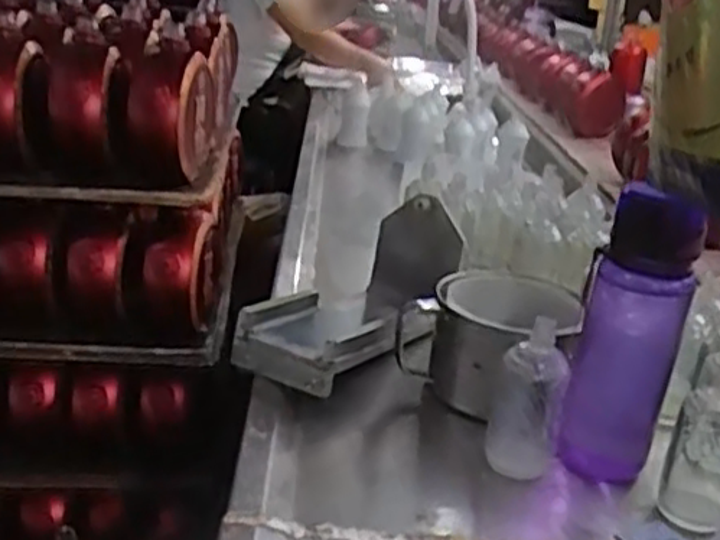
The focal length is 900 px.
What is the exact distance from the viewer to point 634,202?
25.90 inches

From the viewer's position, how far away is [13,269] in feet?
3.130

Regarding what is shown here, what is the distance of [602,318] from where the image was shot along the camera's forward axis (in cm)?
67.7

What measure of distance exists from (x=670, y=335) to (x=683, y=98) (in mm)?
235

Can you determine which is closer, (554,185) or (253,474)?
(253,474)

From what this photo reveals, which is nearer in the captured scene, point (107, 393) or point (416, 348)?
point (416, 348)

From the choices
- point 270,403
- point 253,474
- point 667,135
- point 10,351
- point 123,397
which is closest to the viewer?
point 667,135

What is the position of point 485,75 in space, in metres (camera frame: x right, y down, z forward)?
(0.320, -0.494, 2.277)

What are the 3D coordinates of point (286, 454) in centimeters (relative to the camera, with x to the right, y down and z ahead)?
(-5.9, 14.7, 71.6)

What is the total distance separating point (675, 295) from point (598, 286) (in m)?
0.056

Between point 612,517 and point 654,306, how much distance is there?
178 millimetres

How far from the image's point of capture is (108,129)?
0.921m

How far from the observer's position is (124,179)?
924 millimetres

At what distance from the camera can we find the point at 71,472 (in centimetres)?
105.4

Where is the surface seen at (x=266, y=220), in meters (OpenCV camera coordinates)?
(-0.229, -0.122, 2.192)

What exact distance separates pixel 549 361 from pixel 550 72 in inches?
67.00

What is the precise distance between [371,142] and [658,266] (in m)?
1.139

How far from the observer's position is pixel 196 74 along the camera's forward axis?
2.900ft

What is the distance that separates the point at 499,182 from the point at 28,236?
55.9 centimetres

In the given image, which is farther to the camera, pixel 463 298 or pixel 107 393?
pixel 107 393

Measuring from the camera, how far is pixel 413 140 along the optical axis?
1624 millimetres

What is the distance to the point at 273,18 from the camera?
2.364 metres

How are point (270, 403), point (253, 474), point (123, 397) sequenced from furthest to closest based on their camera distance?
point (123, 397)
point (270, 403)
point (253, 474)
